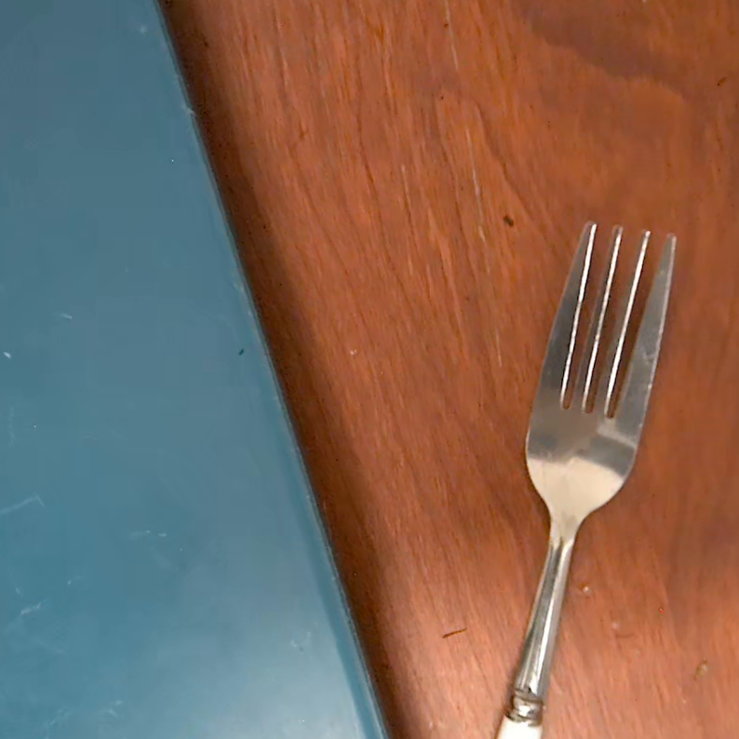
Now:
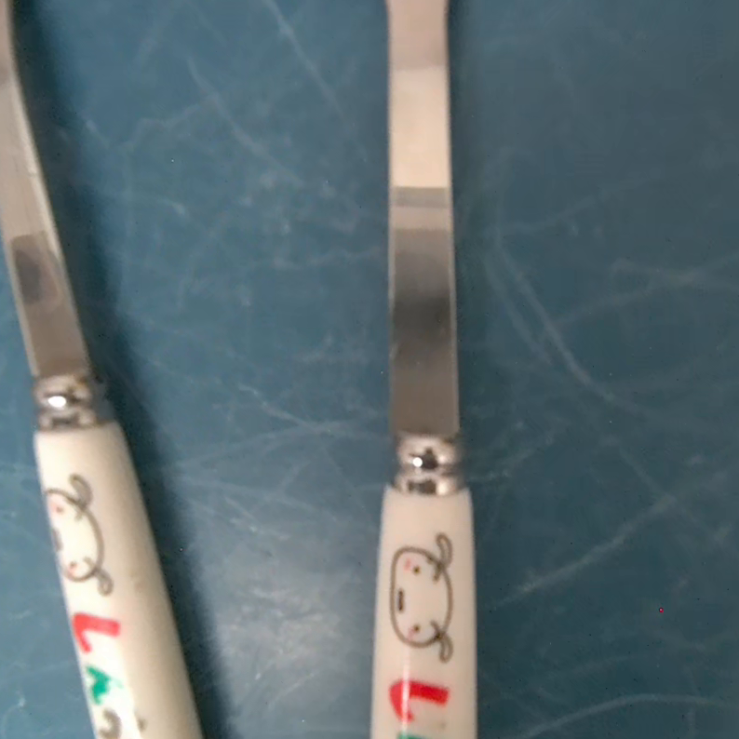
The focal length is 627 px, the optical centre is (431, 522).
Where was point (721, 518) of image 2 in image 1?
out of view
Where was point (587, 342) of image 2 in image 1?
out of view
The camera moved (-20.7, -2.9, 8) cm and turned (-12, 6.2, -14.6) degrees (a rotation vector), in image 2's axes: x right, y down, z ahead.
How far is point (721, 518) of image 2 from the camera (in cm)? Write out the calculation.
In image 1: out of view, so can't triangulate
Estimated depth ≈ 7.8 cm
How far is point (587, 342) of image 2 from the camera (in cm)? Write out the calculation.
In image 1: out of view, so can't triangulate
Estimated depth ≈ 7.4 cm
